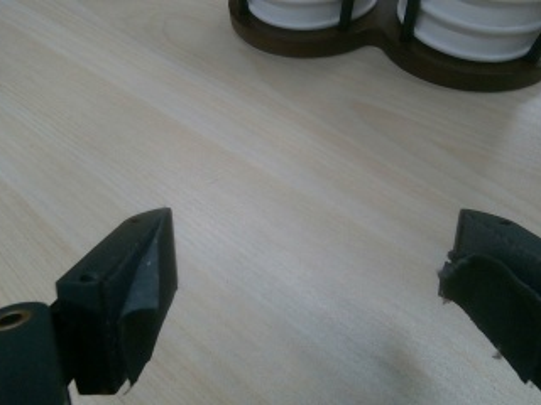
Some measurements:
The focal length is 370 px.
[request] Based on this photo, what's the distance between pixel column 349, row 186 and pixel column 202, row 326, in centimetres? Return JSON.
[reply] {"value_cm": 8.6}
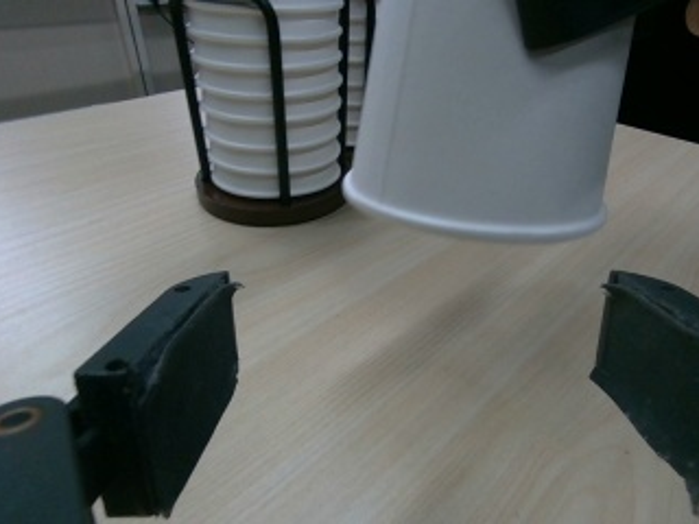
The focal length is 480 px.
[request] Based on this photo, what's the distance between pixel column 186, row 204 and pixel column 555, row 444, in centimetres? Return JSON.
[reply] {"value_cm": 26.0}
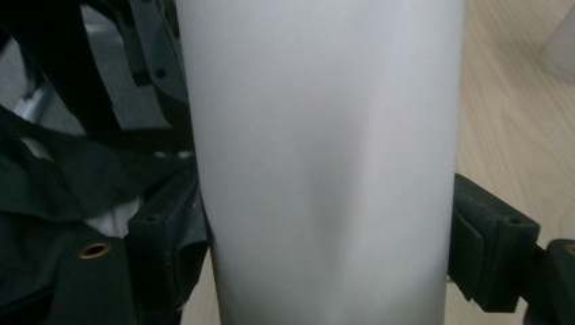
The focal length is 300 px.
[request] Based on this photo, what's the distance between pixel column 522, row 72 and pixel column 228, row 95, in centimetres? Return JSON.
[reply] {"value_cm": 32.5}
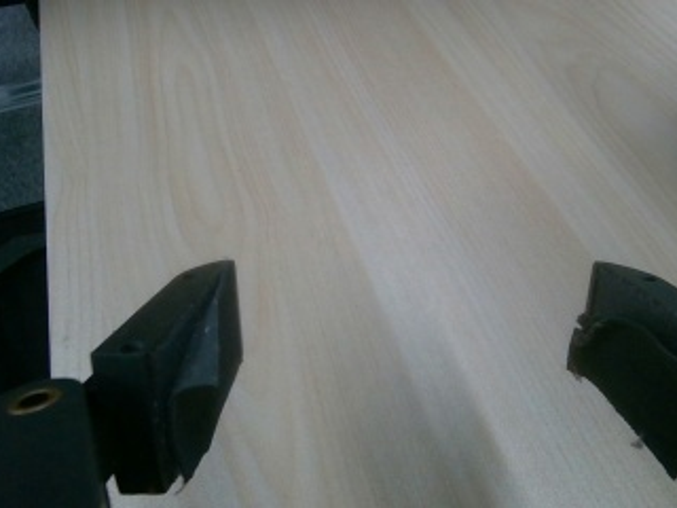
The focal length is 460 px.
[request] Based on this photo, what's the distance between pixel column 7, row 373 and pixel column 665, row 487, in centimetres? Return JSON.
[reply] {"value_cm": 29.6}
